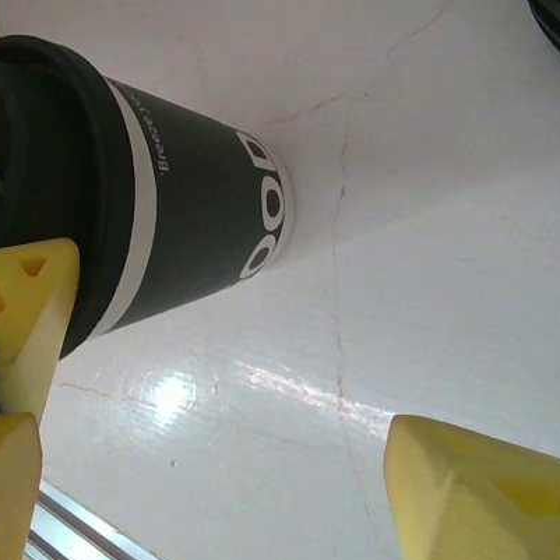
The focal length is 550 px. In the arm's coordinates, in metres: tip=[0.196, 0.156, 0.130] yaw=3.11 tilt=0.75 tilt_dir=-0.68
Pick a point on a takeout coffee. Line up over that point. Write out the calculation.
Takeout coffee: at (182, 208)
Going straight down, the gripper lands at: (418, 332)
Offset right in the image ≈ -0.035 m
Offset up in the image ≈ 0.041 m
Image right, in the arm's axes = (cos(yaw), sin(yaw)) = (cos(3.11), sin(3.11)) = (-1.000, 0.032)
Image up, in the arm's axes = (-sin(yaw), cos(yaw)) = (-0.032, -1.000)
Move = offset right × image right + offset up × image up = -0.035 × (-1.000, 0.032) + 0.041 × (-0.032, -1.000) = (0.034, -0.042) m
New position = tip + move = (0.196, 0.156) + (0.034, -0.042) = (0.230, 0.114) m
Distance to move = √(0.034² + (-0.042)²) = 0.054 m
Lined up already (within 0.02 m)? 0.054 ≥ 0.02, so no
